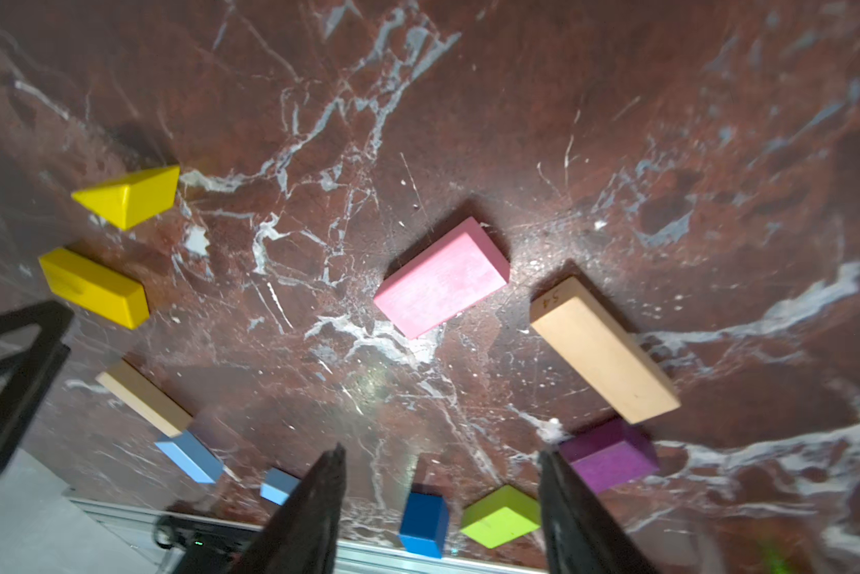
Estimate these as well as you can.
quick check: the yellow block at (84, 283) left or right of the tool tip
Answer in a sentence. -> For alignment with the yellow block at (84, 283), the direction of travel is left.
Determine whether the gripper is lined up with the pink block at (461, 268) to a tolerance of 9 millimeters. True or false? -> false
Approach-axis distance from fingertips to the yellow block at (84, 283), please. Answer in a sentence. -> For the fingertips to be even with the yellow block at (84, 283), the arm must advance 13.4 centimeters.
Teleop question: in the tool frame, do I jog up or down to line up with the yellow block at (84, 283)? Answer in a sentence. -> For pointing at the yellow block at (84, 283), the required vertical shift in the gripper's own frame is down.
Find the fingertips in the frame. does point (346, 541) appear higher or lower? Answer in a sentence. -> Point (346, 541) is lower in the frame.
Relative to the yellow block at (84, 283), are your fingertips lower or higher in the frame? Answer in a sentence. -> In the frame, the fingertips appear lower than the yellow block at (84, 283).
